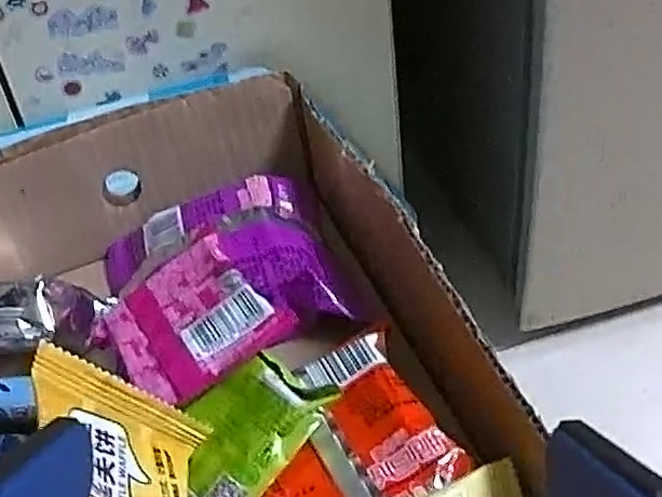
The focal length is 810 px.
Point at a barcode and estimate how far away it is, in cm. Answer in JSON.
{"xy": [242, 311], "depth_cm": 28.8}
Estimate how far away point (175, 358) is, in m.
0.283
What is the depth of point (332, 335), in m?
0.323
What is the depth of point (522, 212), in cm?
61.4
